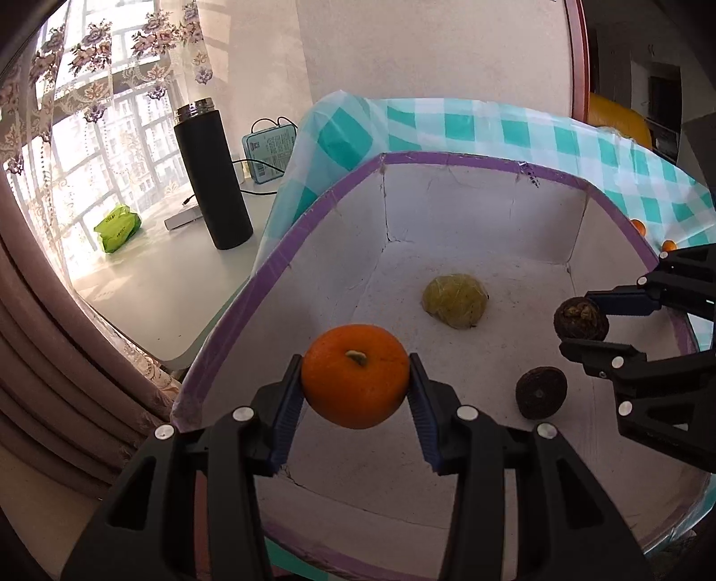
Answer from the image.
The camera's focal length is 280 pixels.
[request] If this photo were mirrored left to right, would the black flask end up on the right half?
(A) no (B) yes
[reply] B
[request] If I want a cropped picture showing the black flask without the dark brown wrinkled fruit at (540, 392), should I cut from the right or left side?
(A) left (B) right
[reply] B
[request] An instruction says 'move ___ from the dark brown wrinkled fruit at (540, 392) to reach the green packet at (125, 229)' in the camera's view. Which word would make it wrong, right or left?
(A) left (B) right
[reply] B
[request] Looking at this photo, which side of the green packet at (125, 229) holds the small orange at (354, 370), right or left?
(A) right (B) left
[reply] A
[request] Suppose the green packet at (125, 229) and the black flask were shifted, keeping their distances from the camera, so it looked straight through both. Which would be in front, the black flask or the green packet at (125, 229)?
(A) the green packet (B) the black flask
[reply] B
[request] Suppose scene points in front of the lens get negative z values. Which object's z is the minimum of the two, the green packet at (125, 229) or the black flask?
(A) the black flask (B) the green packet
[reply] B
